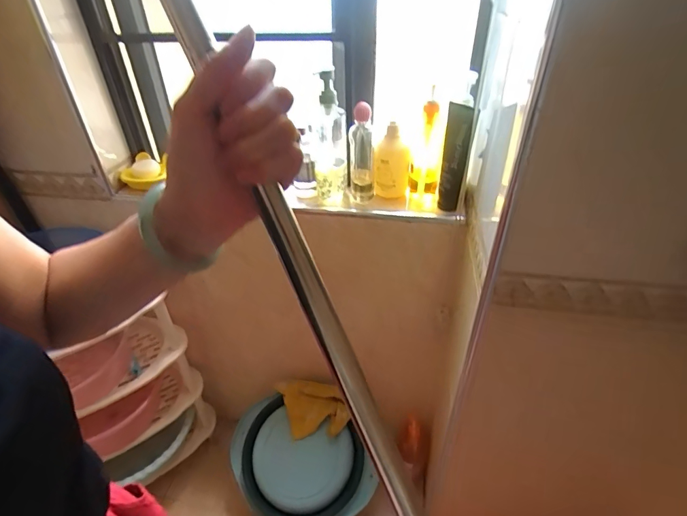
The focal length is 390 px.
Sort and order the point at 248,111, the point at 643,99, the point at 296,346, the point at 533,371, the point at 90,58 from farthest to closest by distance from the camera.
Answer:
the point at 296,346
the point at 90,58
the point at 533,371
the point at 643,99
the point at 248,111

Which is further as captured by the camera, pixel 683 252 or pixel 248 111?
pixel 683 252

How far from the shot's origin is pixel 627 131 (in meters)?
0.396

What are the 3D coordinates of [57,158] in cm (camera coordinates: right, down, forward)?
(-64.0, -22.3, 87.8)

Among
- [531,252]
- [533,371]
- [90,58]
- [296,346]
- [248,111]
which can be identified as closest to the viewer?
[248,111]

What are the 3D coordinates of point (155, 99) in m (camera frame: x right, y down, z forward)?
(-0.460, -0.387, 0.960)

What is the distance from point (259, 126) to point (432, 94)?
1.998ft

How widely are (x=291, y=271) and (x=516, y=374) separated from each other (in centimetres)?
58.0

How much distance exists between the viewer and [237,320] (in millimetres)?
1164

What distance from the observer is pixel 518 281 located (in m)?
0.583

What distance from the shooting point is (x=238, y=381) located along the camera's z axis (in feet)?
3.947

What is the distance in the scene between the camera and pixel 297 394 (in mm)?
1143

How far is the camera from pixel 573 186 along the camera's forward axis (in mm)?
457

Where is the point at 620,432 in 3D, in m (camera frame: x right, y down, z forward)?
(0.467, 0.294, 0.661)

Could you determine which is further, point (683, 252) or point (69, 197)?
point (69, 197)

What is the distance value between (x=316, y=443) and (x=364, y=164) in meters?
0.768

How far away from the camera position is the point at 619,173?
1.438ft

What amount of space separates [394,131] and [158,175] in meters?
0.562

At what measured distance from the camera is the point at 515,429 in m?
0.733

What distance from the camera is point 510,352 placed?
67.9 cm

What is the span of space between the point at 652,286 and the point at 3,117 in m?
1.243

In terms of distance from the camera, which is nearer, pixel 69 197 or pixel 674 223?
pixel 674 223

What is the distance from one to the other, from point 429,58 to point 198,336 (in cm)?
98.4
